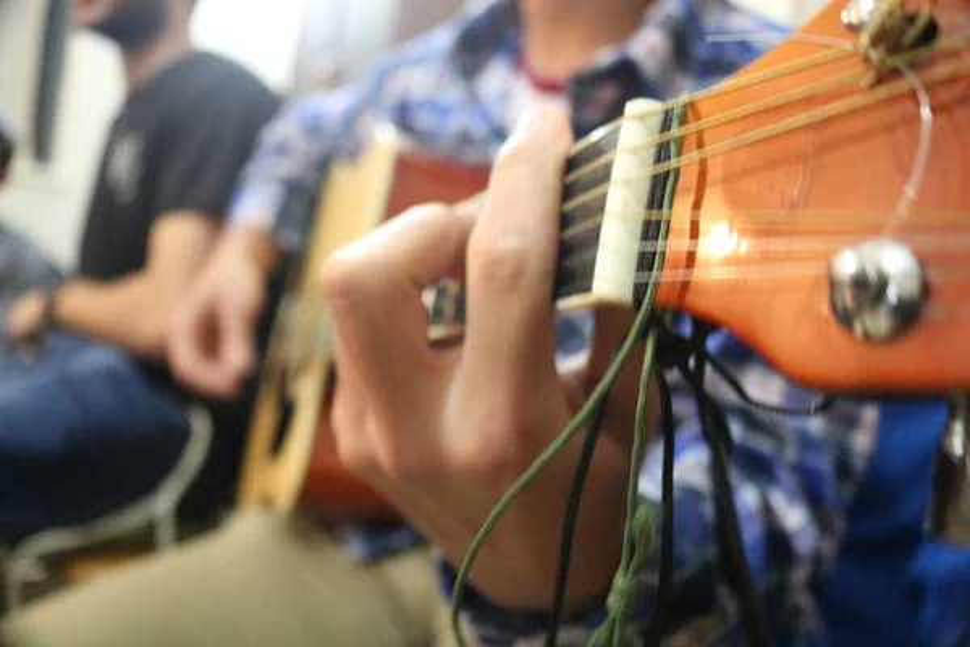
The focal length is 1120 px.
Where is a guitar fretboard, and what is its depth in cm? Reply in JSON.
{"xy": [594, 224], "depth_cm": 53.4}
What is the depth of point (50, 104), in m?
1.30
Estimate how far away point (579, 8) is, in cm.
95.8
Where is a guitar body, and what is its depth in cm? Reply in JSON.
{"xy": [307, 343], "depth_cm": 101.6}
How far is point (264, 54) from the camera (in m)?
1.24
